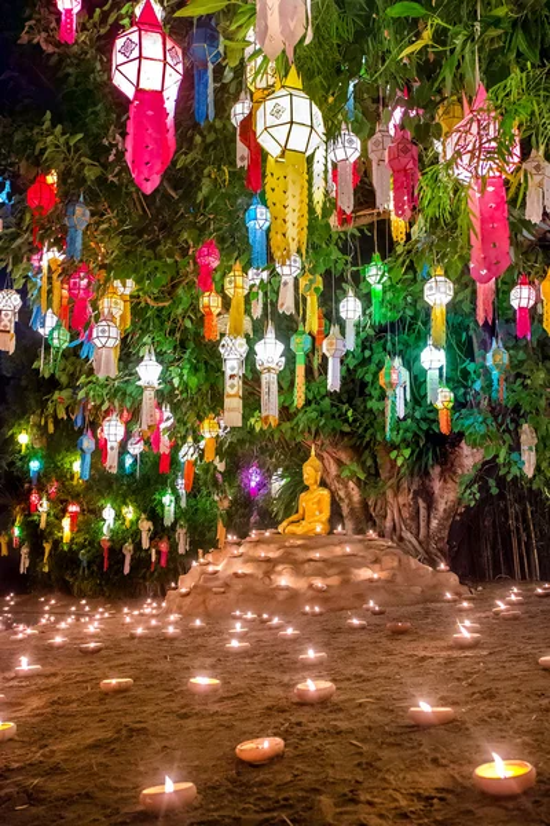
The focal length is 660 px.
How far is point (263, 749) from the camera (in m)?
2.00
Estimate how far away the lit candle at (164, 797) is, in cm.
171.0
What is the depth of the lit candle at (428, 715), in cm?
223.8
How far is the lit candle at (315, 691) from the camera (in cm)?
266.6
